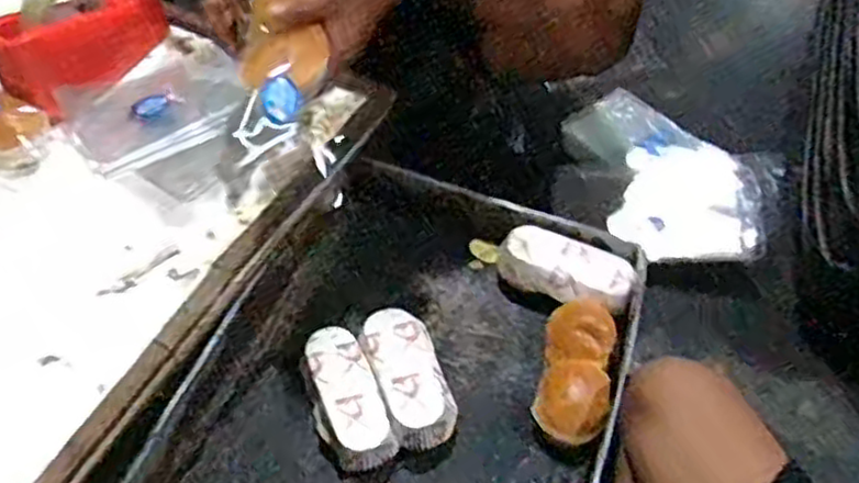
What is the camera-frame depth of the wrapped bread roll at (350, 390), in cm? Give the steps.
Opposite edges: (321, 328), (369, 469)
Actual size parallel to the image plane ≈ 14.3 cm
Size in pixels = sqrt((369 - 321)^2 + (469 - 328)^2) = 149 px
Focal length ≈ 790 px
Depth = focal length * actual size / size in pixels = 790 * 14.3 / 149 = 75.8 cm
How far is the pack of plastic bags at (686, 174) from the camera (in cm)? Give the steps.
Opposite edges: (563, 143), (768, 234)
Actual size parallel to the image plane ≈ 29.7 cm
Size in pixels = sqrt((768 - 563)^2 + (234 - 143)^2) = 224 px
Depth = focal length * actual size / size in pixels = 790 * 29.7 / 224 = 104.7 cm
